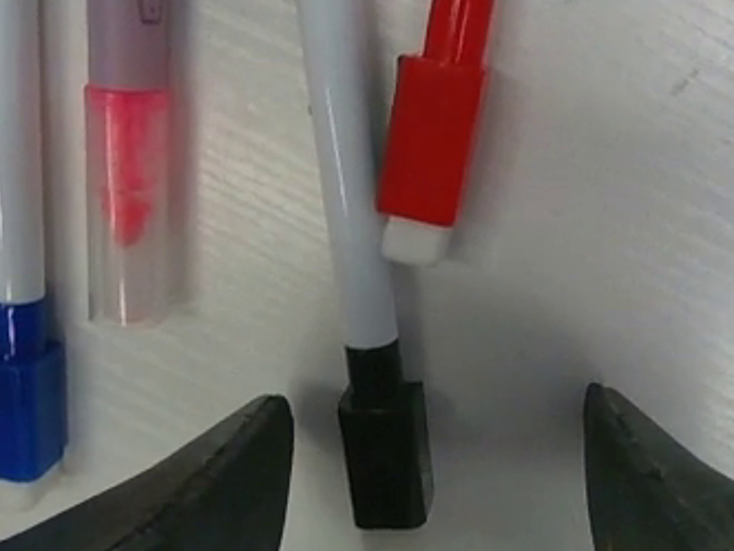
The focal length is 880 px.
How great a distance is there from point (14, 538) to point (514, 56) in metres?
0.091

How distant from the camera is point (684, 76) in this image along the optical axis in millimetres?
124

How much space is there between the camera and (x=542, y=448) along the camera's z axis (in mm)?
149

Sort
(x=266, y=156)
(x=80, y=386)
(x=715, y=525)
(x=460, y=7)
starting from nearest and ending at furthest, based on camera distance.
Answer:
(x=715, y=525), (x=460, y=7), (x=266, y=156), (x=80, y=386)

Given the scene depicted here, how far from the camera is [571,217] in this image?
13.5 cm

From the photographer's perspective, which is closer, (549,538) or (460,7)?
(460,7)

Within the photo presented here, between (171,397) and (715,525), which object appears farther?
(171,397)

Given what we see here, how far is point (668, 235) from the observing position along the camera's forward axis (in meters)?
0.132

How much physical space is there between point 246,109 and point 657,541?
9.1 centimetres

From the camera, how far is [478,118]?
12.5 centimetres

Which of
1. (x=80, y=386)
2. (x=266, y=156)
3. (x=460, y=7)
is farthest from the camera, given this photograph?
(x=80, y=386)

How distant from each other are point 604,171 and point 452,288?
3.1cm

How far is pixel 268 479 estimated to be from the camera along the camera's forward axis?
0.135 metres

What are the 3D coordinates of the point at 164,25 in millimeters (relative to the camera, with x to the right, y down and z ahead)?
(-30, -38, 136)

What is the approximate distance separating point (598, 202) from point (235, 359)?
0.069 meters

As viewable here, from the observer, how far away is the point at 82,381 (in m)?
0.167

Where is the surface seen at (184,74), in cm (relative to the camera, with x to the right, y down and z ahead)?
(-2.8, -3.2, 14.3)

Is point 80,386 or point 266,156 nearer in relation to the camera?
point 266,156

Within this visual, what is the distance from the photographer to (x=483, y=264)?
0.141m

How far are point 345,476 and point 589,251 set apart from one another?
0.061 m

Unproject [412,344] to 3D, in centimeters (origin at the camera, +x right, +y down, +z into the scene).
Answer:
(0.8, 1.2, 14.9)

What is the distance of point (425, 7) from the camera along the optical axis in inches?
5.14
